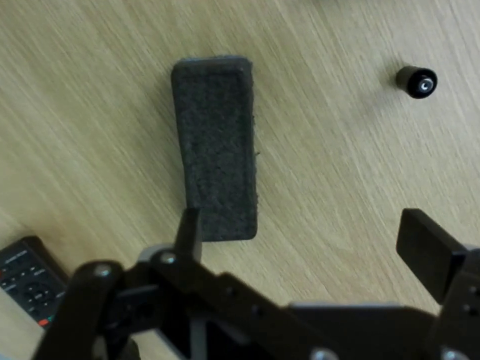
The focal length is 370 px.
Query: xyz of the small black cylinder relative to the camera, in cm, axes x right, y down, z forward.
Result: (11.1, -5.8, 21.8)
Query: Please state where the eraser is relative to the camera as three numbers (x, y, z) in cm, using axes x right, y down, z forward.
Result: (-0.9, -2.4, 24.0)
